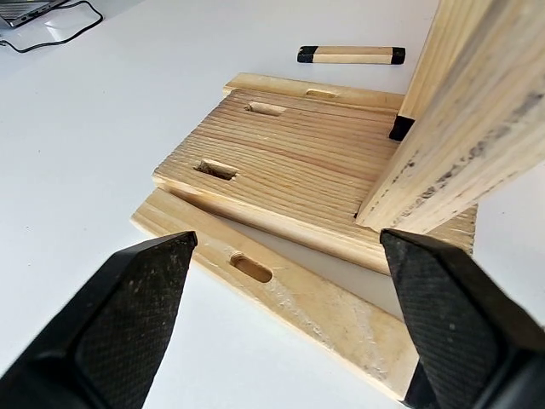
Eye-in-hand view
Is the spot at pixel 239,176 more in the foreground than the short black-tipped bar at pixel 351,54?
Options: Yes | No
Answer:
Yes
